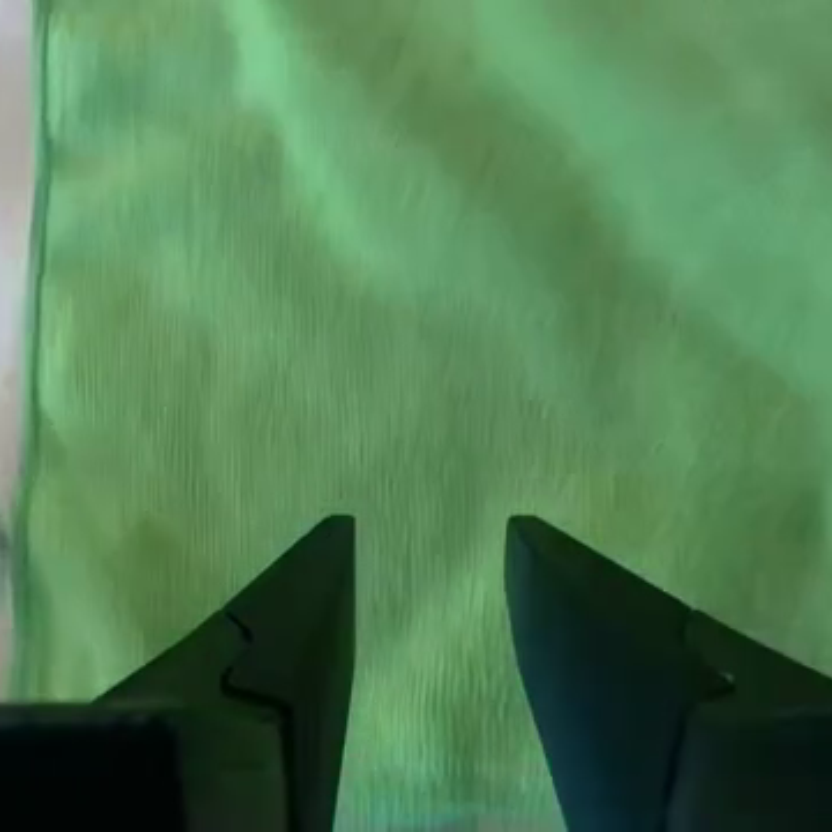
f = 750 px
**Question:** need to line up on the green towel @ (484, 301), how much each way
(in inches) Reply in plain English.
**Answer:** 0.5 in right and 1.0 in up, then it's aligned.

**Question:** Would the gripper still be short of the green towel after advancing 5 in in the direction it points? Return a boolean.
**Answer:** false

